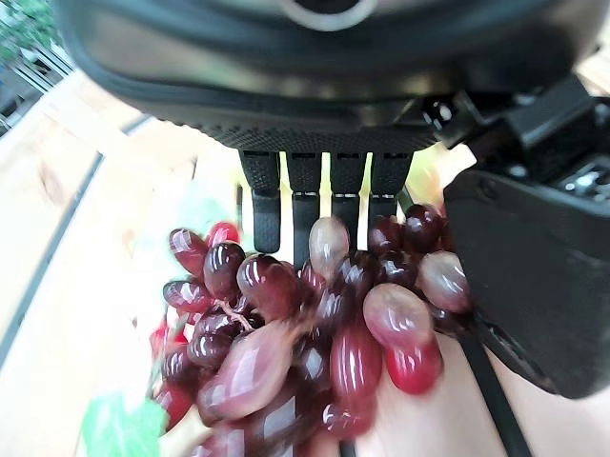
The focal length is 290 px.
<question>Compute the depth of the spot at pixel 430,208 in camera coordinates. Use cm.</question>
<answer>14.1 centimeters.</answer>
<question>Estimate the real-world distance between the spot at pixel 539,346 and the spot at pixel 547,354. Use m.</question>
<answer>0.003 meters.</answer>
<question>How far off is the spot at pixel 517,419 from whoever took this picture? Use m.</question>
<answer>0.107 meters.</answer>
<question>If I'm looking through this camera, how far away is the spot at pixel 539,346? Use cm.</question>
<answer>6.8 centimeters.</answer>
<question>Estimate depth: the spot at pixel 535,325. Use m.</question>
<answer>0.065 meters.</answer>
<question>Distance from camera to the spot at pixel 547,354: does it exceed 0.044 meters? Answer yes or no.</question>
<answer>Yes.</answer>
